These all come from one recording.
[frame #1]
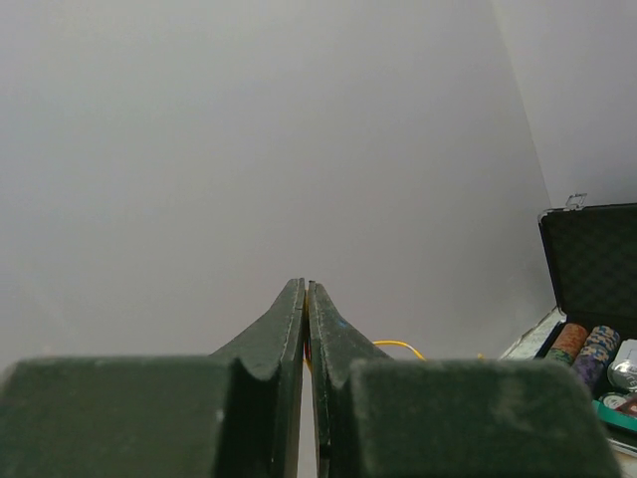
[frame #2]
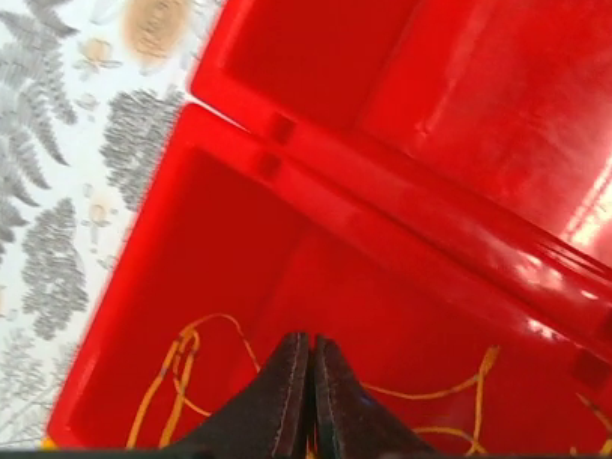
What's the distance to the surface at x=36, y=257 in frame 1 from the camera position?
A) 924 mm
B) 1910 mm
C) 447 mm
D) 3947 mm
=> C
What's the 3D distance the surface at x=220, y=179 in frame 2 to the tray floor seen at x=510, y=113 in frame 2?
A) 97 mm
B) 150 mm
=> A
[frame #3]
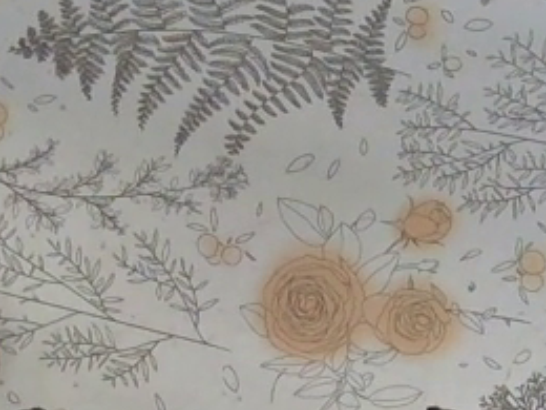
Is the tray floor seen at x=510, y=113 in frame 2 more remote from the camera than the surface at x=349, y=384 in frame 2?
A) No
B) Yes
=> B
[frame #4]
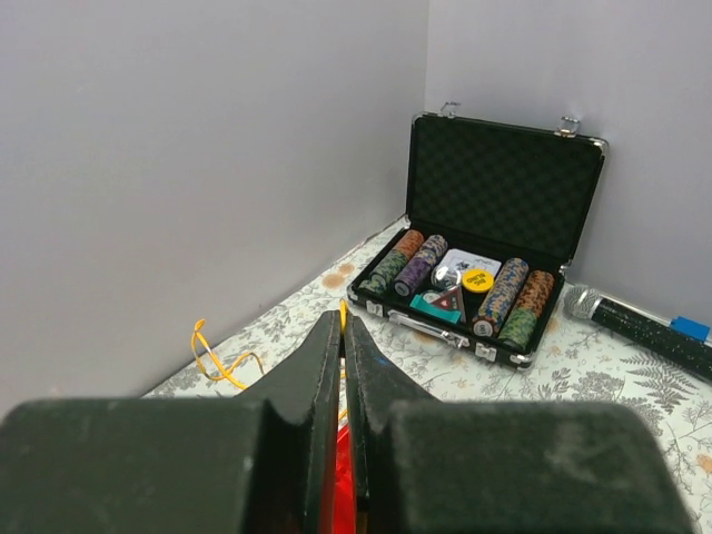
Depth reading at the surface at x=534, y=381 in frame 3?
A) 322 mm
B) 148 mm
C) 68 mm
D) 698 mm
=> A
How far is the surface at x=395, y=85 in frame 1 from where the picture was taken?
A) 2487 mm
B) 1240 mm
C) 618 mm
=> C
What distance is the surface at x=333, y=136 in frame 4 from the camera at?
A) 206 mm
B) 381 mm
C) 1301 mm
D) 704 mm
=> D
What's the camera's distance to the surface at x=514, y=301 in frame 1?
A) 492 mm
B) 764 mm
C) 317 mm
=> B
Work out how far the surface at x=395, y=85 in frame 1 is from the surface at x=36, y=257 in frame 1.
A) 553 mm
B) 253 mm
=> A
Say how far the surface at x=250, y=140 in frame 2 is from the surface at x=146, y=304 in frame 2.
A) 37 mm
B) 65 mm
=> B
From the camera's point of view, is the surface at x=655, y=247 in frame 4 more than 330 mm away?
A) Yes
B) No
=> A
